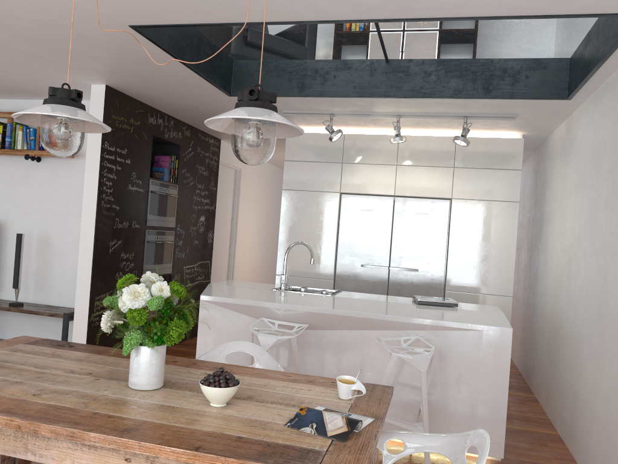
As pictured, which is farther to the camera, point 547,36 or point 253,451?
point 547,36

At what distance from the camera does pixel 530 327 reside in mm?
5578

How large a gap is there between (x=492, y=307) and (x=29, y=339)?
3.18 metres

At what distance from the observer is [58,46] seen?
361 cm

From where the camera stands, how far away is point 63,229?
5.24 meters

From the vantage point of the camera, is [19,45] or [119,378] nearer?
[119,378]

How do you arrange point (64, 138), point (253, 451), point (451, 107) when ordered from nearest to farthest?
point (253, 451)
point (64, 138)
point (451, 107)

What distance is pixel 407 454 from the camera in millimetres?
2127

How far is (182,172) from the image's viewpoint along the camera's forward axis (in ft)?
19.6

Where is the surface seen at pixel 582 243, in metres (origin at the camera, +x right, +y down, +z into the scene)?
(1.93, 0.08, 3.78)

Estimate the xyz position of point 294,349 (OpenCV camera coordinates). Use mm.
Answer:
(-95, 756, 3446)

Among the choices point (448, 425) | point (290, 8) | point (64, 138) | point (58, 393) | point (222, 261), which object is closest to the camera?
point (58, 393)

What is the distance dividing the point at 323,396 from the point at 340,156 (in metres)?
3.77

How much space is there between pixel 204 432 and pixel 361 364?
2.13m

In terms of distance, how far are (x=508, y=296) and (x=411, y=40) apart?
267 cm

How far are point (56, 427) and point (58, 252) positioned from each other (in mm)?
4033

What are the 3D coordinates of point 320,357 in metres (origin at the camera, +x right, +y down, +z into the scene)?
(0.08, 0.87, 3.73)

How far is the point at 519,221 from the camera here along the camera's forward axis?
690 centimetres

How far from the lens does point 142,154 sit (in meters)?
5.17

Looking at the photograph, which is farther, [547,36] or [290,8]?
[547,36]

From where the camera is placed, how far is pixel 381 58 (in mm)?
4280

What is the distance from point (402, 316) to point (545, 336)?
77.7 inches

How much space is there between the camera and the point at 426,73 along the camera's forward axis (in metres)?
4.20
